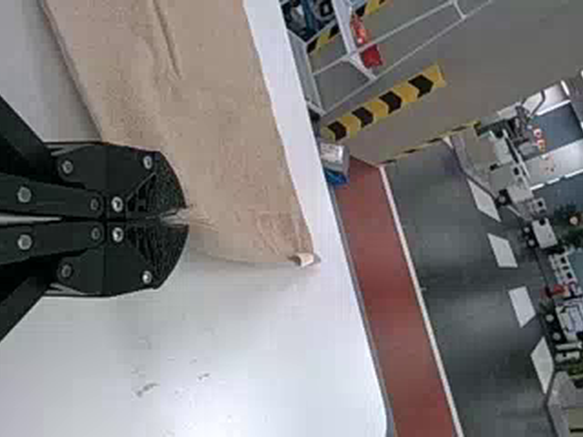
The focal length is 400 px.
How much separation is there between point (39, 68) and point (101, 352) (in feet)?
0.67

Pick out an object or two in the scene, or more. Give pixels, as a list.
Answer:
- towel [210,146]

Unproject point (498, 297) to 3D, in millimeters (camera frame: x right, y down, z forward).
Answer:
(2738, 1051, 5039)

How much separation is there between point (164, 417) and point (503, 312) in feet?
18.42

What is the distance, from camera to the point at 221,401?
1.044ft

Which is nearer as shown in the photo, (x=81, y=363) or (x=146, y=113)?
(x=81, y=363)

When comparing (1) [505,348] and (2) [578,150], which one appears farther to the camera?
(2) [578,150]

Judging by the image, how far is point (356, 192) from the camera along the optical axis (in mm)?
2689

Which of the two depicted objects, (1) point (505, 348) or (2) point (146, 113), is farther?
(1) point (505, 348)

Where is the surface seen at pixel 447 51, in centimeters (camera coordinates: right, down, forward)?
(82.2, -87.9, 201.8)

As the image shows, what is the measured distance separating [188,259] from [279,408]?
0.16 metres

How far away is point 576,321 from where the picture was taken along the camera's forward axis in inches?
294.14

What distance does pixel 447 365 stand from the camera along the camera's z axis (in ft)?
9.51

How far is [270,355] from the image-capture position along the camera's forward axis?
37.7 cm

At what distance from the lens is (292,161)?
0.53 metres

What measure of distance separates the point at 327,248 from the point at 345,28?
1.89 metres

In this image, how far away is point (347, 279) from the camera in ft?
1.75

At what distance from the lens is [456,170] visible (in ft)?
19.23
